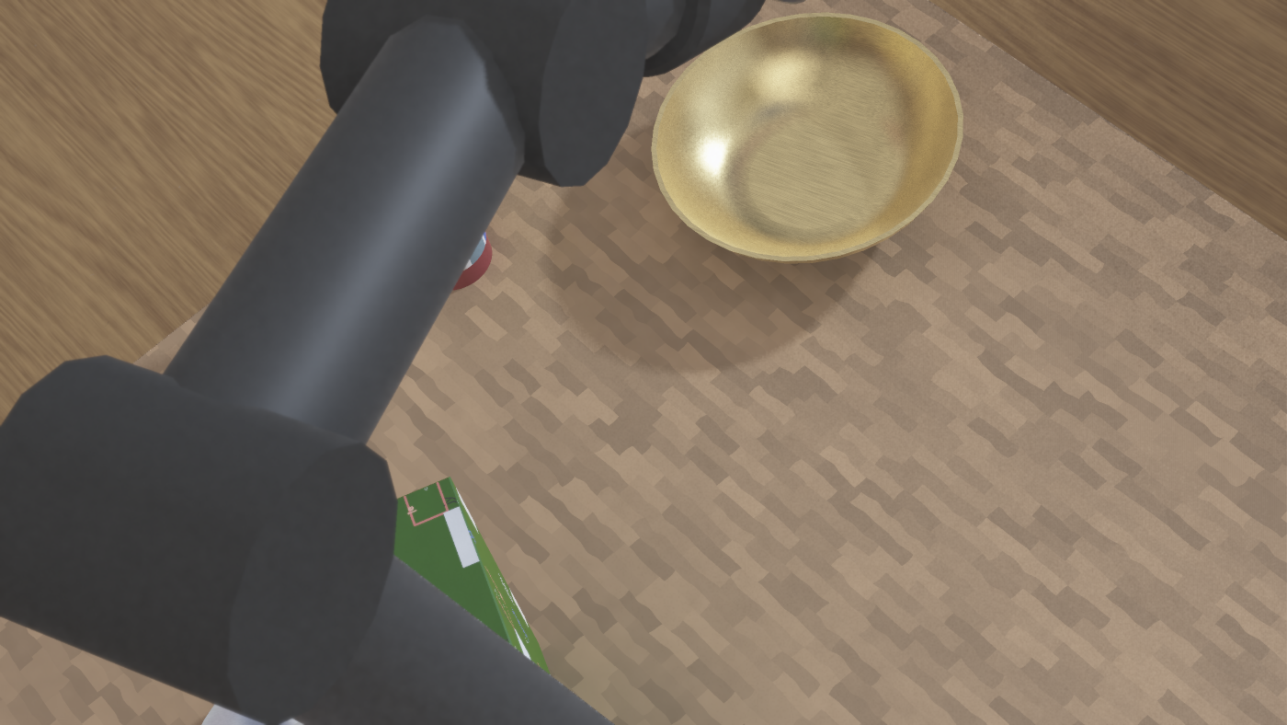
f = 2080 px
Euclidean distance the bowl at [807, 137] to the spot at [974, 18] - 1009 millimetres
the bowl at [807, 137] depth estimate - 1215 millimetres
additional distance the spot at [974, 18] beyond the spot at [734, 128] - 947 millimetres
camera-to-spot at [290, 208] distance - 544 millimetres
